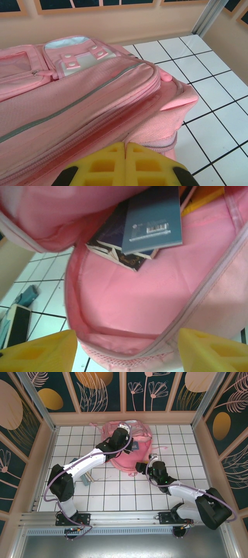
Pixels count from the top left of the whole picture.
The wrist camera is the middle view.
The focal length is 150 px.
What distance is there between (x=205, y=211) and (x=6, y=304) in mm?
635

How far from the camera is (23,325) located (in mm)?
361

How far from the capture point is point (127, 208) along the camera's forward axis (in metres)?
0.309

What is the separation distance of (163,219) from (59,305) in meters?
0.293

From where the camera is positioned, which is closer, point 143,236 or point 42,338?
point 42,338

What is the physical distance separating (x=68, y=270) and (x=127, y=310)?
155 millimetres

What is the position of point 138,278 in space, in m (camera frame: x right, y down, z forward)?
(0.024, -0.004, 0.240)

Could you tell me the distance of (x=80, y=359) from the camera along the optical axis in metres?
0.249

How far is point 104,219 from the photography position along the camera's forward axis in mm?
339

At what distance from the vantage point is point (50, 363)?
6.4 cm

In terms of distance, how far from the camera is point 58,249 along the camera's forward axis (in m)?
0.282

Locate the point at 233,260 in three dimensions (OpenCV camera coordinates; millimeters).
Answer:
(116, -21, 160)

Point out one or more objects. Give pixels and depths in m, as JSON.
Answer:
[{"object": "barcode", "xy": [156, 228], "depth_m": 0.225}]

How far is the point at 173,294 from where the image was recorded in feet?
0.652

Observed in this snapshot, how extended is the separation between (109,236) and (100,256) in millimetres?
45

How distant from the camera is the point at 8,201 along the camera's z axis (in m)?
0.173

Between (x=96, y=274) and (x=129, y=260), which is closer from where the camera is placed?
(x=129, y=260)

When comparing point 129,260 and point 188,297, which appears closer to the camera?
point 188,297
